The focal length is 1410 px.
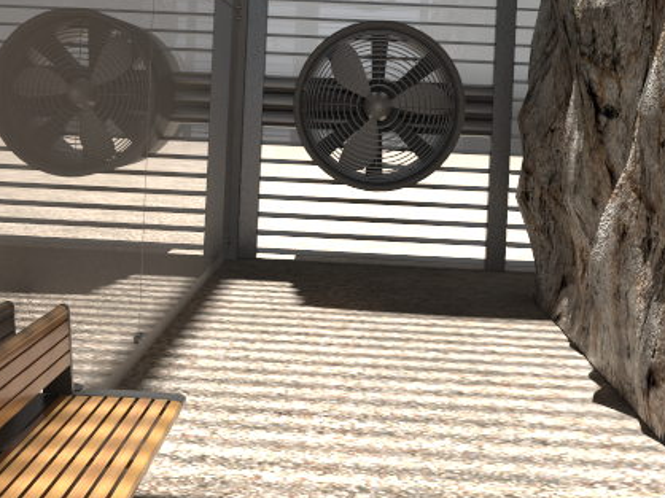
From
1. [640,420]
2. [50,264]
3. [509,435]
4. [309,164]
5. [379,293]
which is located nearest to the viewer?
[50,264]

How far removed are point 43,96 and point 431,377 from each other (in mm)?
3895

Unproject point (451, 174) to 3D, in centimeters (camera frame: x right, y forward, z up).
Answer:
(123, 1467, 78)

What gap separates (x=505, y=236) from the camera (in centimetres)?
1459

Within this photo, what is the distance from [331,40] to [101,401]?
26.3 feet

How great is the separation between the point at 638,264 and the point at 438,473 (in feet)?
6.68

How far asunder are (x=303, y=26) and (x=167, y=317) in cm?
534

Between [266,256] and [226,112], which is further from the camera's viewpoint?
[266,256]

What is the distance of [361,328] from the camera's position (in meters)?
10.5

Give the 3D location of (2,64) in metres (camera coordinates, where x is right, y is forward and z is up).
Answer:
(-1.15, 4.84, 0.64)

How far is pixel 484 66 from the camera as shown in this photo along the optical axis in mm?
14551

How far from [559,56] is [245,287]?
3.36 meters

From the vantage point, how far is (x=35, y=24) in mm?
5297

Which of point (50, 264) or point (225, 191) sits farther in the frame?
point (225, 191)

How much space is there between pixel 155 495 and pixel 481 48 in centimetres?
945

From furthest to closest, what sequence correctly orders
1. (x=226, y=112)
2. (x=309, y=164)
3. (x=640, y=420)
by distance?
1. (x=309, y=164)
2. (x=226, y=112)
3. (x=640, y=420)

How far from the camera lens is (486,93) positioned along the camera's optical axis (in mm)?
14452

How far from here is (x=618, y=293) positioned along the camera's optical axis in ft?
26.5

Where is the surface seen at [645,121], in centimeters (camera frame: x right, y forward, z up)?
(168, 763, 69)

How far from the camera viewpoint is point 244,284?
1263 centimetres

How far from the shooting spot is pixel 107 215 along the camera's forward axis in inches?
282

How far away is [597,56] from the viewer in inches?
346
